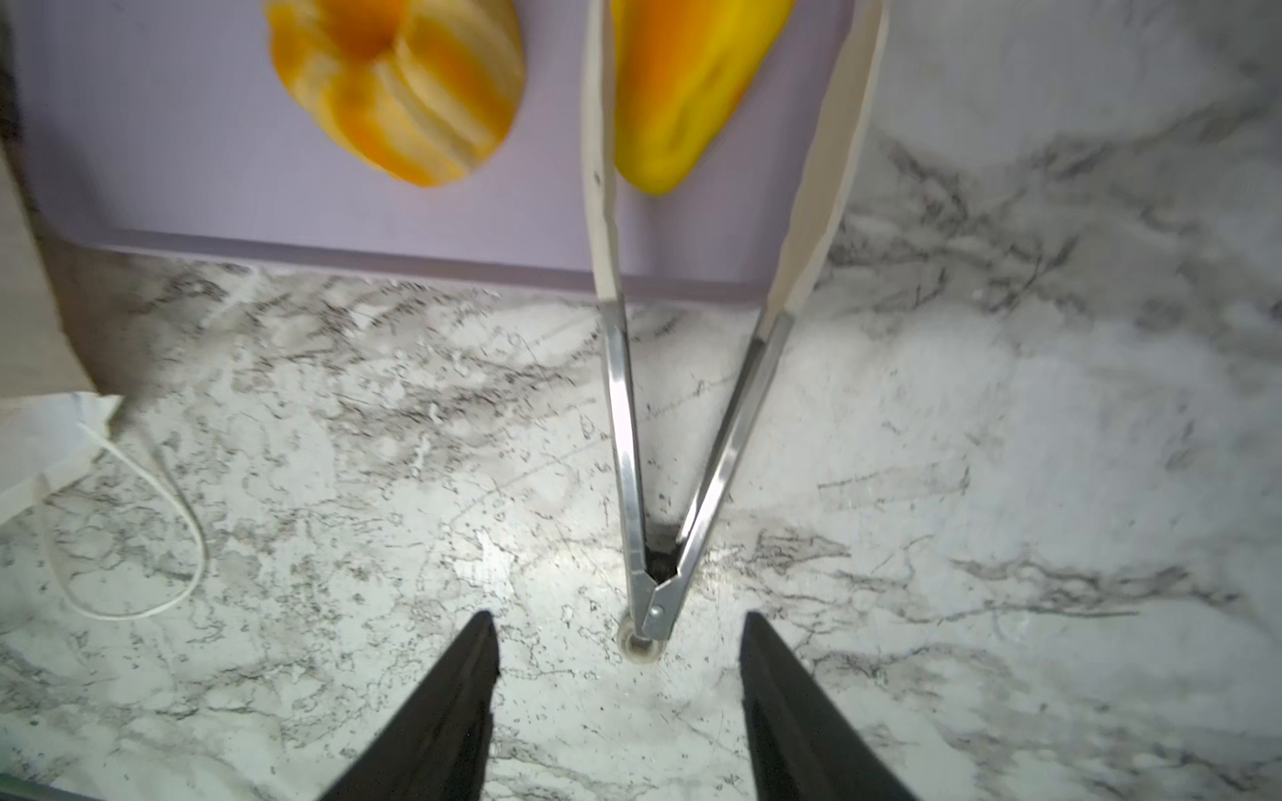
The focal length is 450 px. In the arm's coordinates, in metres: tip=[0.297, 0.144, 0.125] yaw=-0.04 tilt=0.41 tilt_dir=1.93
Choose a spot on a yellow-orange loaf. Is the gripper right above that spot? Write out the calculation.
Yellow-orange loaf: pixel (686, 84)
Where the gripper would land: (659, 480)
Error right in the image: about 0.012 m
Error up in the image: about 0.138 m
Image right, in the arm's axes = (cos(yaw), sin(yaw)) = (cos(-0.04), sin(-0.04)) = (0.999, -0.040)
Image up, in the arm's axes = (-sin(yaw), cos(yaw)) = (0.040, 0.999)
Move = error right * image right + error up * image up = 0.012 * (0.999, -0.040) + 0.138 * (0.040, 0.999) = (0.018, 0.137) m
Goal = tip + move = (0.297, 0.144) + (0.018, 0.137) = (0.315, 0.281) m
Distance to move = sqrt(0.018^2 + 0.137^2) = 0.138 m
Lined up (within 0.02 m)? 0.138 >= 0.02, so no
